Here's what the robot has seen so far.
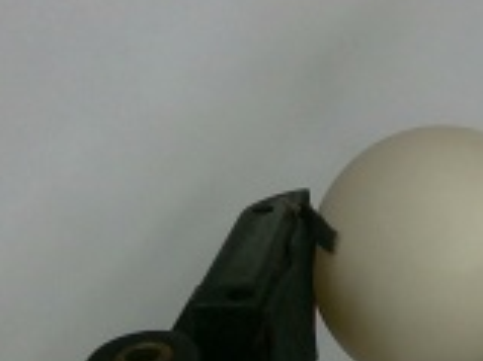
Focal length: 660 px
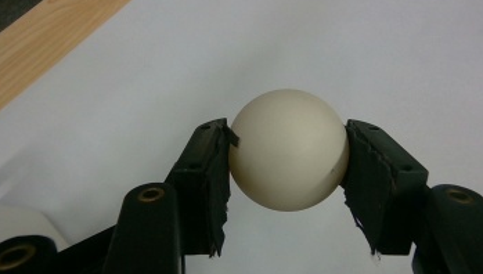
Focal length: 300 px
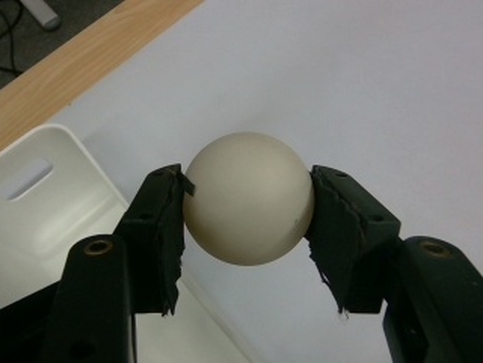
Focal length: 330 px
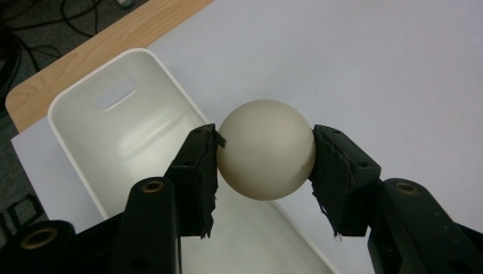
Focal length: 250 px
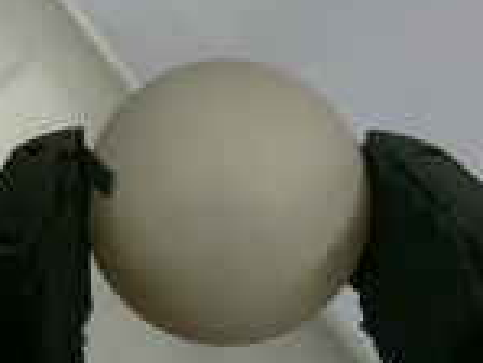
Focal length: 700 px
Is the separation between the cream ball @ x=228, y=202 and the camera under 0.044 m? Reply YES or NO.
NO
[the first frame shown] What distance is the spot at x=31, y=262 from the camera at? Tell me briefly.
0.255 m from the camera.
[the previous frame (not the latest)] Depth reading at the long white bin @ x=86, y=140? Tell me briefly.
About 0.226 m from the camera.
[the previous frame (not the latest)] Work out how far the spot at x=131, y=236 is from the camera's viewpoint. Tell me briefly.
Depth: 0.054 m.
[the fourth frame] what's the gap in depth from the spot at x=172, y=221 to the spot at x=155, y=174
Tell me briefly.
0.208 m more distance.
